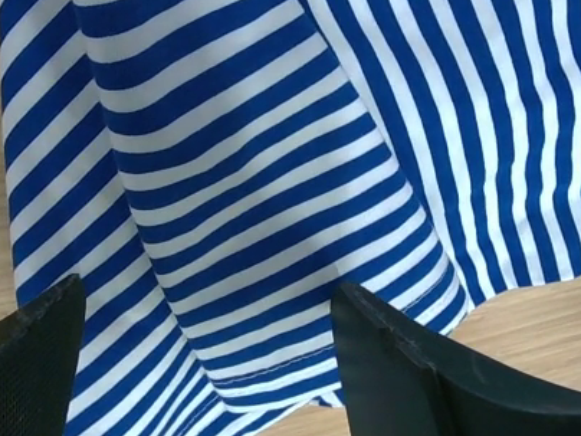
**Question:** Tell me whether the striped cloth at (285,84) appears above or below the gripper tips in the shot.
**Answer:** above

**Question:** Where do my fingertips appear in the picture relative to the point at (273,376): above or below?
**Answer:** above

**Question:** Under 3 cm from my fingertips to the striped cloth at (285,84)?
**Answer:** no

